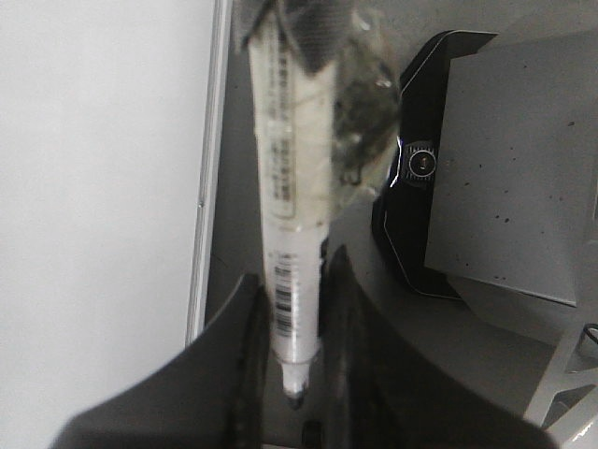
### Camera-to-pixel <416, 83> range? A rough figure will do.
90 cm

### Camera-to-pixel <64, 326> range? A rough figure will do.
30 cm

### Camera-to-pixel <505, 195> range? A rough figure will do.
63 cm

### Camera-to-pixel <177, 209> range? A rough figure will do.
36 cm

